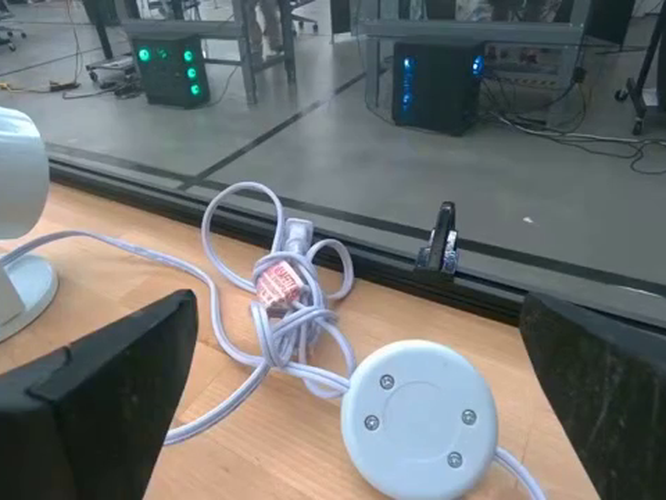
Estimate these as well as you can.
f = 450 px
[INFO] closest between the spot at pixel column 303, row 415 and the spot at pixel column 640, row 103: The spot at pixel column 303, row 415.
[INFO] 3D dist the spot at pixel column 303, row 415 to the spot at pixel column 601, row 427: 7.1 in.
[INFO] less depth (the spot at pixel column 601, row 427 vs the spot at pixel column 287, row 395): The spot at pixel column 601, row 427.
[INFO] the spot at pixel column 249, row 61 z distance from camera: 134.2 in.
